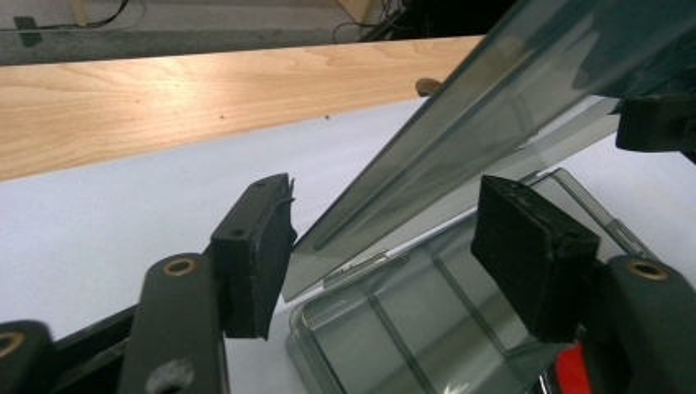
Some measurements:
Please determine how far apart the box at pixel <394, 329> and pixel <429, 320> are. In m, please. Answer in JSON.

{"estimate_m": 0.020}

How far back from the lens is the box at pixel <394, 329>? In m, please. Answer in JSON.

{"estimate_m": 0.169}

quick check: pixel <28, 135> or pixel <315, 302> closer to cam? Answer in JSON.

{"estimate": "pixel <315, 302>"}

How far would I have to move to get from pixel <9, 171> to pixel <588, 196> in a straight line? In m, please. Answer in JSON.

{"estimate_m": 0.319}

